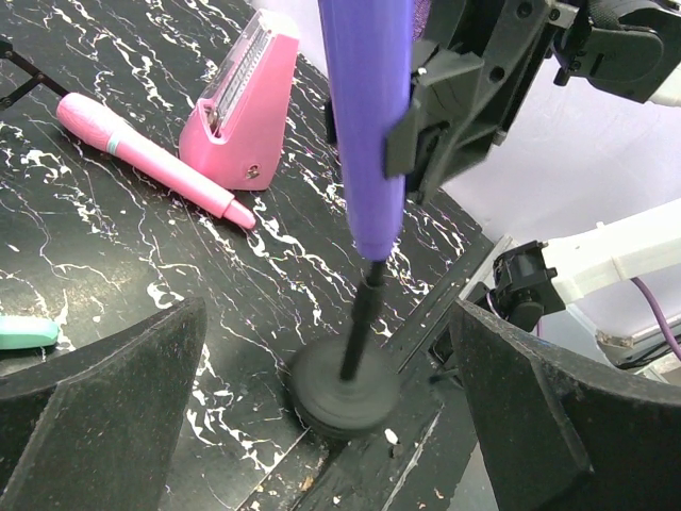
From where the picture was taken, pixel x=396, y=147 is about 7.4 inches away.
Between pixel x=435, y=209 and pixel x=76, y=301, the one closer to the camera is pixel x=76, y=301.
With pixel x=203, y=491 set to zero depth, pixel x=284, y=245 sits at 7.6 inches.
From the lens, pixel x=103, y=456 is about 3.3 inches away.
